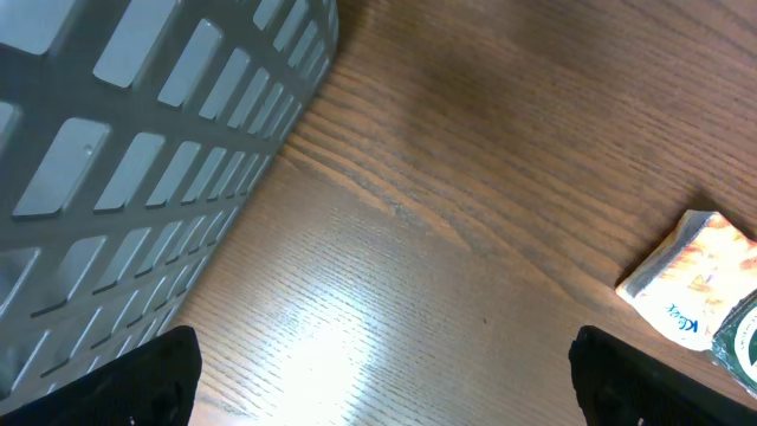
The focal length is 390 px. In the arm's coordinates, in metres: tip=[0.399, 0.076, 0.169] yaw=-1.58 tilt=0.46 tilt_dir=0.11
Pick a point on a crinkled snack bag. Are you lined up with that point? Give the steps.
Crinkled snack bag: pixel (694, 277)
Going straight down, the gripper lands at: (395, 260)
Offset right in the picture ≈ 0.183 m
Offset up in the picture ≈ -0.002 m
Picture right, in the arm's axes = (cos(yaw), sin(yaw)) = (cos(-1.58), sin(-1.58)) = (-0.009, -1.000)
Picture up, in the arm's axes = (-sin(yaw), cos(yaw)) = (1.000, -0.009)
Move = offset right × picture right + offset up × picture up = 0.183 × (-0.009, -1.000) + (-0.002) × (1.000, -0.009) = (-0.004, -0.183) m
Target = tip + move = (0.399, 0.076) + (-0.004, -0.183) = (0.395, -0.107) m
Distance to move = √((-0.004)² + (-0.183)²) = 0.183 m
Lined up (within 0.02 m)? 0.183 ≥ 0.02, so no
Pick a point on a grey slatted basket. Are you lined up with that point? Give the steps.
Grey slatted basket: pixel (159, 88)
Going straight down, the gripper lands at: (395, 260)
Offset right in the picture ≈ -0.069 m
Offset up in the picture ≈ 0.071 m
Picture right, in the arm's axes = (cos(yaw), sin(yaw)) = (cos(-1.58), sin(-1.58)) = (-0.009, -1.000)
Picture up, in the arm's axes = (-sin(yaw), cos(yaw)) = (1.000, -0.009)
Move = offset right × picture right + offset up × picture up = -0.069 × (-0.009, -1.000) + 0.071 × (1.000, -0.009) = (0.072, 0.068) m
Target = tip + move = (0.399, 0.076) + (0.072, 0.068) = (0.471, 0.144) m
Distance to move = √(0.072² + 0.068²) = 0.099 m
Lined up (within 0.02 m)? 0.099 ≥ 0.02, so no
